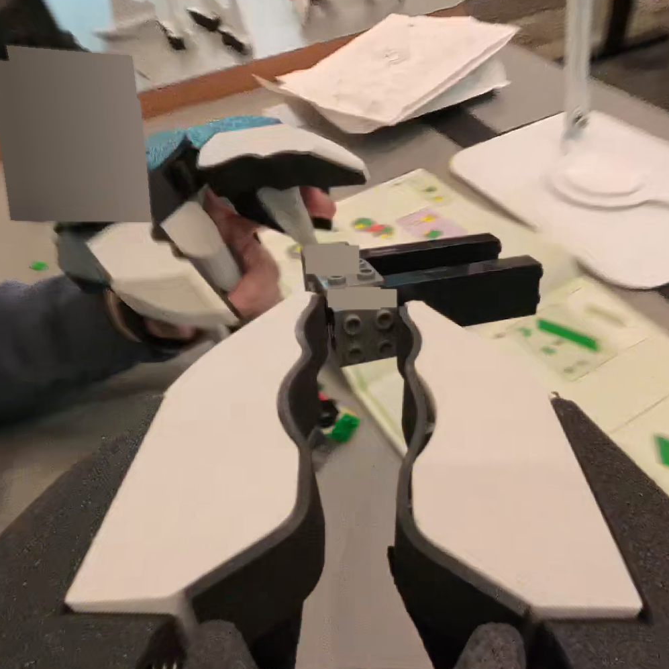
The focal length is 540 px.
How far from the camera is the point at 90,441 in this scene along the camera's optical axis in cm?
32.8

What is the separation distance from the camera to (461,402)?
92mm

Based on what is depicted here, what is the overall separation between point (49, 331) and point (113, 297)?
44mm

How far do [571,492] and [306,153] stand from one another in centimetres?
16.5

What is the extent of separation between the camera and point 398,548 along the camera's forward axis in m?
0.075

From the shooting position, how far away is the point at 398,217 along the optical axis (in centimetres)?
44.2

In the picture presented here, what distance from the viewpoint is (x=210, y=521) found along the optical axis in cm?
7.2

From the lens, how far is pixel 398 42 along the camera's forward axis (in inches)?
22.62

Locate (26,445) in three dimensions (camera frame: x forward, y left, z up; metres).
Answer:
(0.333, 0.184, -0.067)

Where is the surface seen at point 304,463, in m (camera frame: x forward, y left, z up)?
(0.080, 0.004, -0.019)

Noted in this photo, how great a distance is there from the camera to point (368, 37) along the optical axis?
63.1 centimetres

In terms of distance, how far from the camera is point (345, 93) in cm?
52.7

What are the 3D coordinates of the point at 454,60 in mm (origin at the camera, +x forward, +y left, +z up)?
(530, -119, 268)

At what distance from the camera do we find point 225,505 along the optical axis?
75mm

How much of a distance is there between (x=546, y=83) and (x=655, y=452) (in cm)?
46.1
